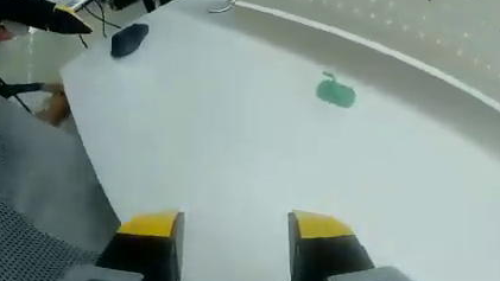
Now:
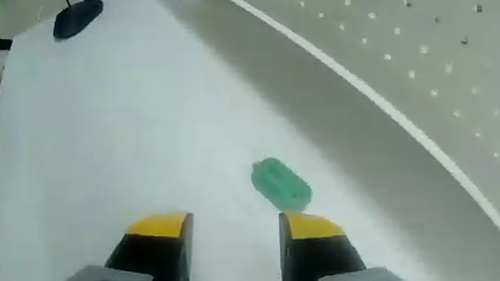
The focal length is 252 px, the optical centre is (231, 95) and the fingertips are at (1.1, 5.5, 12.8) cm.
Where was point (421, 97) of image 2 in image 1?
[424, 45]
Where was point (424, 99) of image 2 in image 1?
[427, 45]
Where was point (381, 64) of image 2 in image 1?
[386, 28]
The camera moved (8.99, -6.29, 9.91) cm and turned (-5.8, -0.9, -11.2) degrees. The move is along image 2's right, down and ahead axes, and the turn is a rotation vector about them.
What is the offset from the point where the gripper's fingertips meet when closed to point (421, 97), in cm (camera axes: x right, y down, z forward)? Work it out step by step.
In image 1: (424, 45)
Lens distortion: too large to triangulate
Estimated depth ≈ 16.2 cm
Right of the camera ≈ 15.4 cm
Down from the camera ≈ 0.2 cm
From the fingertips = (right, down, depth) - fingertips = (15.4, 0.2, 16.2) - (1.1, 5.5, 12.8) = (14.3, -5.3, 3.4) cm
Between the fingers? no
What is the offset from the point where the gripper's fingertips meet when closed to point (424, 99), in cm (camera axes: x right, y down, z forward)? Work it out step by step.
In image 1: (427, 45)
Lens distortion: too large to triangulate
Estimated depth ≈ 15.9 cm
Right of the camera ≈ 15.5 cm
Down from the camera ≈ 0.3 cm
From the fingertips = (right, down, depth) - fingertips = (15.5, 0.3, 15.9) - (1.1, 5.5, 12.8) = (14.4, -5.2, 3.1) cm
Between the fingers? no
